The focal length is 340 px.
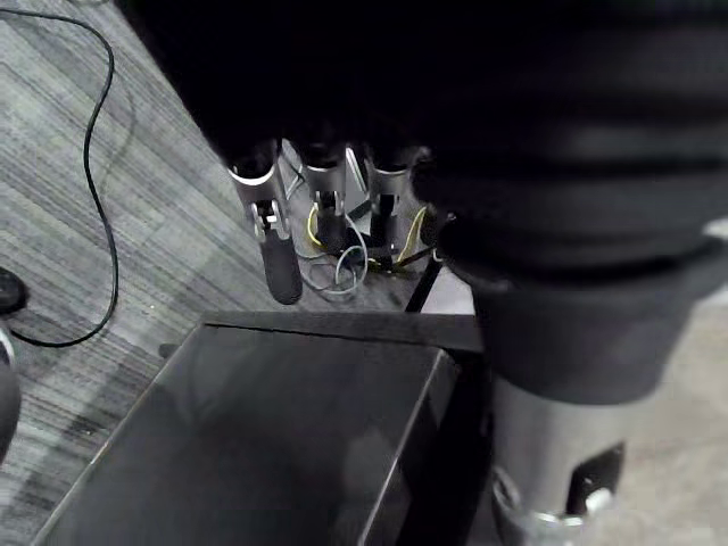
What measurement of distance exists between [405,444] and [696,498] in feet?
0.24

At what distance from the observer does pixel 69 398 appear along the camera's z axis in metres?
0.51

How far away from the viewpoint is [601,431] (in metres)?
0.07

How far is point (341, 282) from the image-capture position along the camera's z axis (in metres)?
0.80

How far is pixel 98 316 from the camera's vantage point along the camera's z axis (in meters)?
0.53

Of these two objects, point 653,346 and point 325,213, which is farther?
point 325,213

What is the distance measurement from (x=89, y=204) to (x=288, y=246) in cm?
56.2

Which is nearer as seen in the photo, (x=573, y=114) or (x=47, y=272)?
(x=573, y=114)

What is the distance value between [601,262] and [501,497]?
6.0 centimetres

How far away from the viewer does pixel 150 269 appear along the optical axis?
1.897 feet

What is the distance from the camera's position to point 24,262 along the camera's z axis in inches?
18.92

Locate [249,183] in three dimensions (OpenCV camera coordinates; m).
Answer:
(-0.042, -0.035, 0.119)

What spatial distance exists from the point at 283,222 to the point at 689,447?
0.14 metres

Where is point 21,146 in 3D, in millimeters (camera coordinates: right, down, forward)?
(-492, -197, 480)

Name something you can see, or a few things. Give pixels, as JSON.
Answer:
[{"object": "dark cabinet", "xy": [284, 432]}]

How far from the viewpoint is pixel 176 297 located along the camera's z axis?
59.9 centimetres

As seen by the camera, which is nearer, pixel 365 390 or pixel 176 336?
pixel 365 390

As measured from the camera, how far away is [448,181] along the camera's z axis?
0.199 feet
